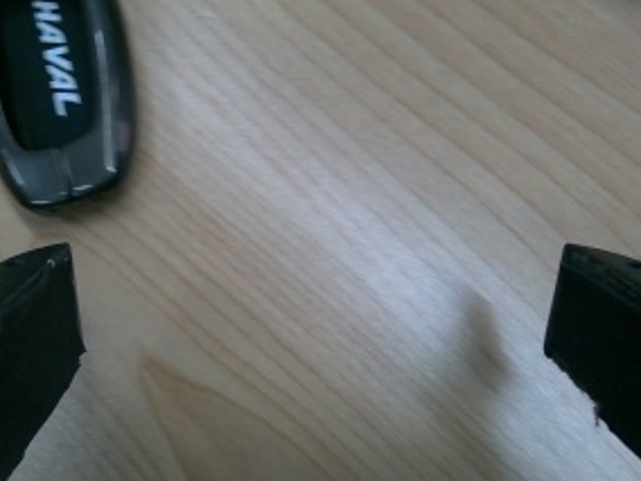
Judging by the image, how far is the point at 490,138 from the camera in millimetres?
131

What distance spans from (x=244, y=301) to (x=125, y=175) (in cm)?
4.6

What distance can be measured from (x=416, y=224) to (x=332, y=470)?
60 mm

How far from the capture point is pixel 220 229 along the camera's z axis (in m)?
0.120

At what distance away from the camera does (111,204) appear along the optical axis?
12.0 cm

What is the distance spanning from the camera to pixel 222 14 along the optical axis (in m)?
0.138

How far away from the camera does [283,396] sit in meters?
0.111

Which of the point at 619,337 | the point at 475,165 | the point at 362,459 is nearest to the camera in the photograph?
the point at 619,337

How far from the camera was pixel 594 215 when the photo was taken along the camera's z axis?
127 mm

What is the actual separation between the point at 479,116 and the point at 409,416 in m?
0.078

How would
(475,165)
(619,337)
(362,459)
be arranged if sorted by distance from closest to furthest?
(619,337) < (362,459) < (475,165)

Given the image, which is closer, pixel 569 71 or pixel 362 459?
pixel 362 459

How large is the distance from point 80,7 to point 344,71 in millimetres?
71

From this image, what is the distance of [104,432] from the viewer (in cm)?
10.6

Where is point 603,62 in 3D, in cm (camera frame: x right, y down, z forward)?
(7.6, -4.8, 13.9)

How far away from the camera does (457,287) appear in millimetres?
120

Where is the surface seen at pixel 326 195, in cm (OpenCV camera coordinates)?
(0.1, -1.1, 12.4)

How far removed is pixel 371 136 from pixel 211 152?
4.2 cm

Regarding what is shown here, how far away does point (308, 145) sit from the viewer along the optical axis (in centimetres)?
12.8

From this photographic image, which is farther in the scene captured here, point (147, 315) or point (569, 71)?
point (569, 71)

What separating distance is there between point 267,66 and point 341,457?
0.100 metres

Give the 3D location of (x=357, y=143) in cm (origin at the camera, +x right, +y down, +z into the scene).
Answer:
(0.9, -2.5, 12.9)

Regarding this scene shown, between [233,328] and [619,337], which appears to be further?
[233,328]
